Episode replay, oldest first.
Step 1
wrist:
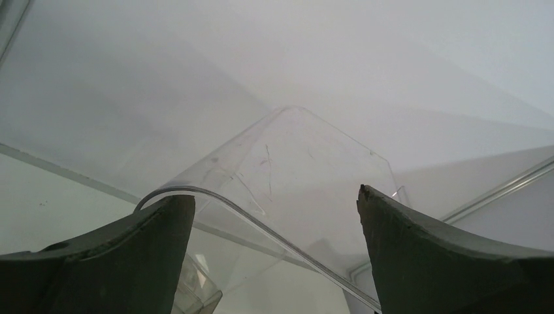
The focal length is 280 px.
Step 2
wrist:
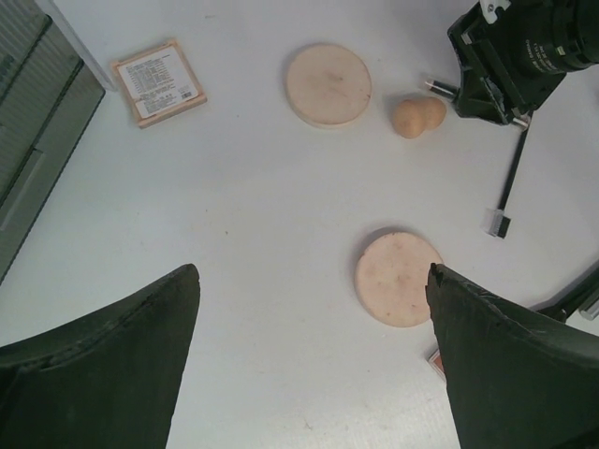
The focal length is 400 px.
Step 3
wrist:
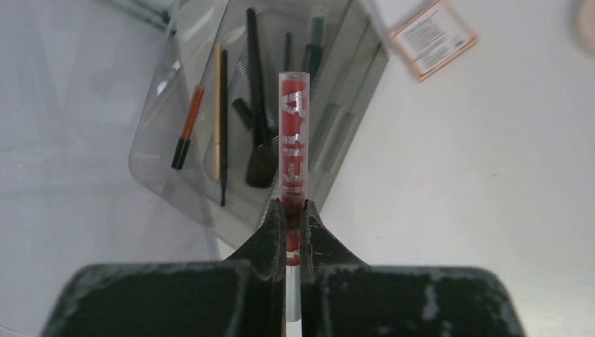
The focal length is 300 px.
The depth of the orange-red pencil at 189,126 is 35.4 centimeters.
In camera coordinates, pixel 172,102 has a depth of 36.4 centimeters.
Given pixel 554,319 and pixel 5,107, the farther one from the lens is pixel 5,107.
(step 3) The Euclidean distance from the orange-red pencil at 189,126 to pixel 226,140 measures 5.5 centimeters.
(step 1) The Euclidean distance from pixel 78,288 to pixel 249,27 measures 45.3 centimeters.
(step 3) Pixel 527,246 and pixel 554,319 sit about 7.5 centimeters from each other.
